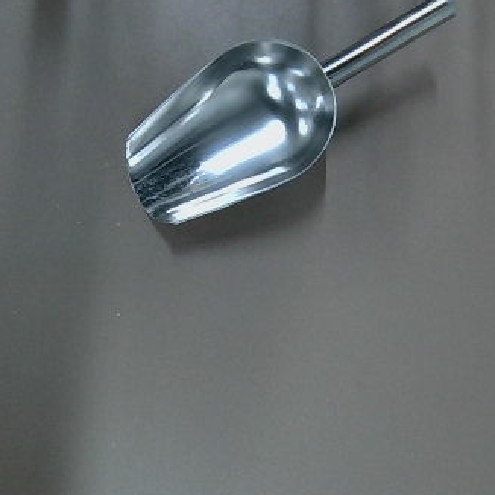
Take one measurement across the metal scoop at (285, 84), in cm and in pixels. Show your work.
Actual size: about 8.3 cm
Edge pixels: (256, 41), (325, 144)
Apparent size = sqrt((325 - 256)^2 + (144 - 41)^2) = 124 px
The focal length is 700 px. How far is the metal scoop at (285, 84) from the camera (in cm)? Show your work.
Depth = focal length * actual size / apparent size = 700 * 8.3 / 124 = 46.9 cm
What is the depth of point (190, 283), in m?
0.483
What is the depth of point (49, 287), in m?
0.482
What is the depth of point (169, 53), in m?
0.505
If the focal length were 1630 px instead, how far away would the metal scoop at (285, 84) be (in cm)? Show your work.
Depth = focal length * actual size / apparent size = 1630 * 8.3 / 124 = 109.1 cm
